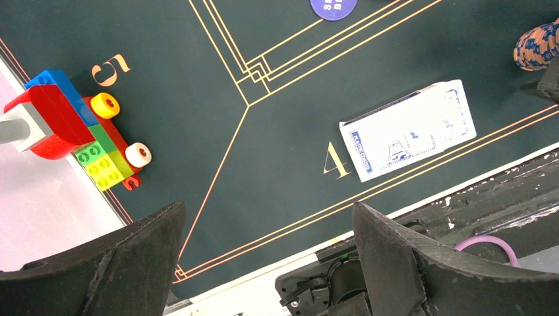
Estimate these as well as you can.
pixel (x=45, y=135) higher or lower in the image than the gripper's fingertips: Higher.
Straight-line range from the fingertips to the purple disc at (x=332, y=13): 22.3 cm.
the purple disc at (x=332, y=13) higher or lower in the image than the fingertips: Higher.
